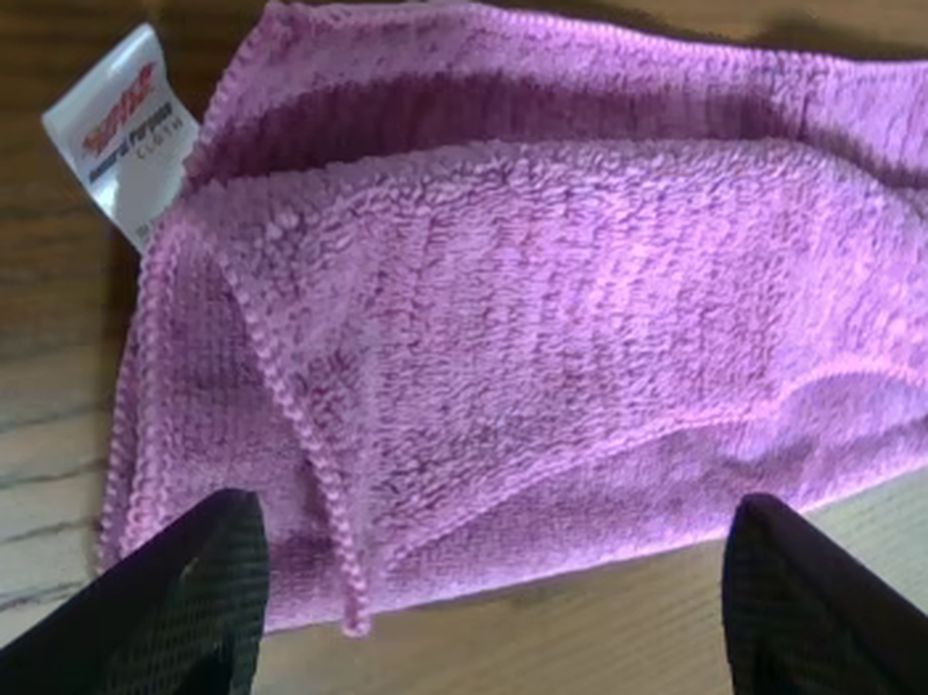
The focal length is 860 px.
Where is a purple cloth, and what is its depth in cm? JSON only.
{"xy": [577, 268], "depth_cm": 16.8}
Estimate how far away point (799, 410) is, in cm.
22.8
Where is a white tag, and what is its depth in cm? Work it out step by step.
Position in the image: (120, 125)
Opposite edges: (90, 73), (179, 184)
Span in the image = sqrt((179 - 90)**2 + (184 - 73)**2) = 142 px
Actual span ~ 2.2 cm
Distance = focal length * actual span / span in the image = 860 * 2.2 / 142 = 13.3 cm
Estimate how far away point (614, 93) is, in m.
0.19
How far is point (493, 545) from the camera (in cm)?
18.1
